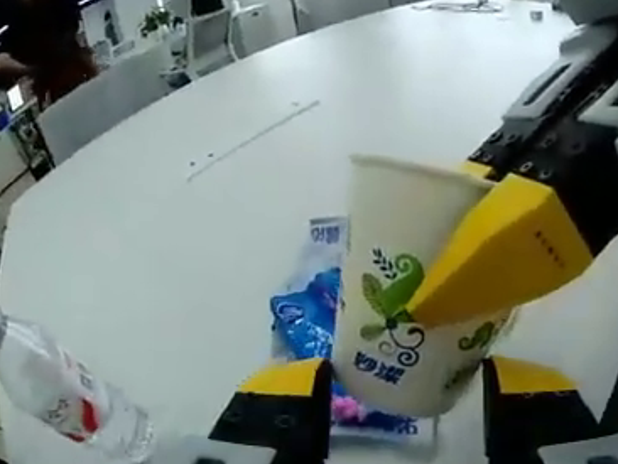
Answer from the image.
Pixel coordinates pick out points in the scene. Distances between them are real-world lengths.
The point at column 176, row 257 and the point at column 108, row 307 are 11 cm apart.
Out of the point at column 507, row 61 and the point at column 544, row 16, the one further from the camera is the point at column 544, row 16.
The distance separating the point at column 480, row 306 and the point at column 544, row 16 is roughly 157 cm.
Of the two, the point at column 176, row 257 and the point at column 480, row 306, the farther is the point at column 176, row 257.
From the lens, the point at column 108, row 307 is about 37 cm away.
